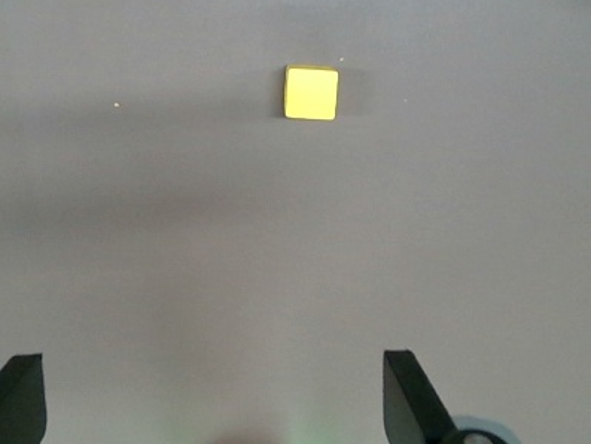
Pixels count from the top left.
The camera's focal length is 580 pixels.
Estimate the sideways and vertical offset of the yellow block from the gripper's line of sight.
[A] left by 7 cm and up by 8 cm
[B] right by 7 cm and up by 8 cm
[C] right by 7 cm and down by 8 cm
[D] left by 7 cm and down by 8 cm

[B]

Forward distance along the tool axis, fingertips to the yellow block?
[A] 13 cm
[B] 23 cm
[C] 7 cm
[D] 42 cm

[D]

